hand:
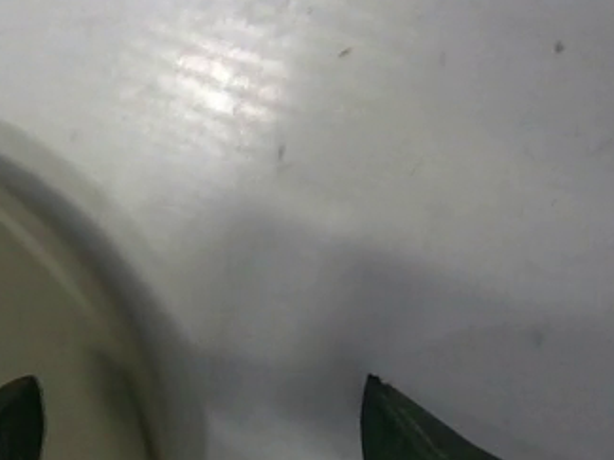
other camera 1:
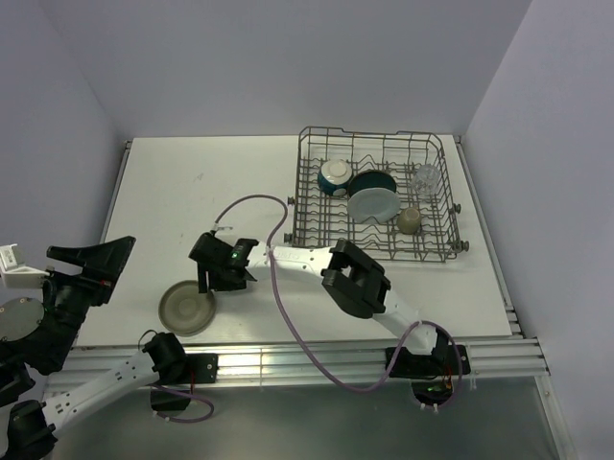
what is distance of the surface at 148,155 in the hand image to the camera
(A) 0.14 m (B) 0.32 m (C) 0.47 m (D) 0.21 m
(A) 0.14 m
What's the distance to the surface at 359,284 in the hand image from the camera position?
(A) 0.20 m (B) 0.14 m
(B) 0.14 m
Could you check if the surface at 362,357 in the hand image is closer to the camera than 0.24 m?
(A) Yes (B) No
(A) Yes
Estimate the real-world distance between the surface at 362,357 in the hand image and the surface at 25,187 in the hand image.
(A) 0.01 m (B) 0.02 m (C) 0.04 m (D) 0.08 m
(D) 0.08 m
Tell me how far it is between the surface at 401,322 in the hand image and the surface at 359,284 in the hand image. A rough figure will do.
0.01 m
